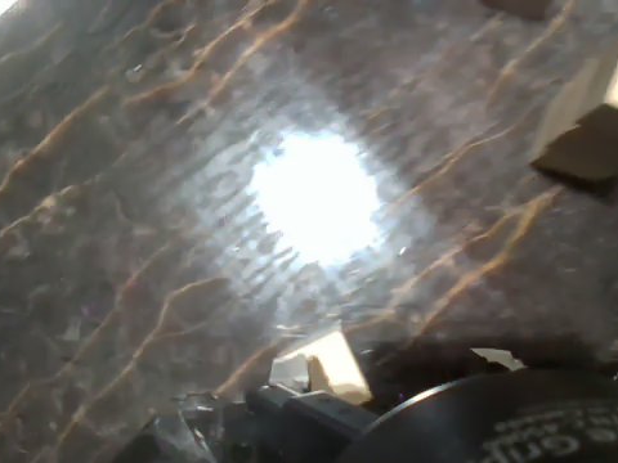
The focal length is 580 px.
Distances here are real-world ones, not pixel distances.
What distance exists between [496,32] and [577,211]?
0.087 m

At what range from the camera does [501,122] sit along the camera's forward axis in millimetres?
262

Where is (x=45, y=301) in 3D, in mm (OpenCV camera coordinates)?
(-118, 31, 257)

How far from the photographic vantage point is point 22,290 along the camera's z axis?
0.845 ft

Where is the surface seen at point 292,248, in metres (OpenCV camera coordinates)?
(-0.007, 0.008, 0.258)

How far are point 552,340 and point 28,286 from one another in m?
0.230

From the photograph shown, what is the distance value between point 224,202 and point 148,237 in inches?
1.48

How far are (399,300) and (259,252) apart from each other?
6.5 centimetres

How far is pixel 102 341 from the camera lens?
0.255m

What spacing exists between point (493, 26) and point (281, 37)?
9.5 centimetres

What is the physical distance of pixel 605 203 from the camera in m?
0.257

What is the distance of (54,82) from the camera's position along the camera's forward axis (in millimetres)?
267

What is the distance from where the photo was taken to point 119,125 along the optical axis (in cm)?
26.5

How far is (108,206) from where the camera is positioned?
0.856 ft

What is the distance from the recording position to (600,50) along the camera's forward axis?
0.866 ft

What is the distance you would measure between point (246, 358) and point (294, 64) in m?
0.133

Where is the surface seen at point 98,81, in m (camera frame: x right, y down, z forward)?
(-0.097, -0.069, 0.267)

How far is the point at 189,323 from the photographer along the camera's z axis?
0.255m
